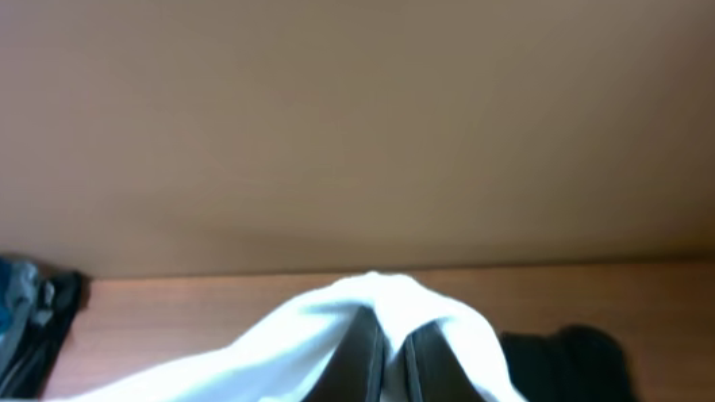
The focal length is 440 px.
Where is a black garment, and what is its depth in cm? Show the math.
Position in the image: (22, 379)
Edges: (25, 331), (59, 348)
Size in pixels = sqrt((59 - 25)**2 + (348 - 331)**2) = 38 px
Physical size ~ 6.0 cm
Depth = focal length * physical size / size in pixels = 440 * 6.0 / 38 = 69.5 cm
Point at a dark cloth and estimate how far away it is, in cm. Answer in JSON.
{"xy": [569, 364], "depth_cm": 56.1}
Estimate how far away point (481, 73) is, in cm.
45.2
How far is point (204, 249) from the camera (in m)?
0.714
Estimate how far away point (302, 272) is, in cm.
74.2
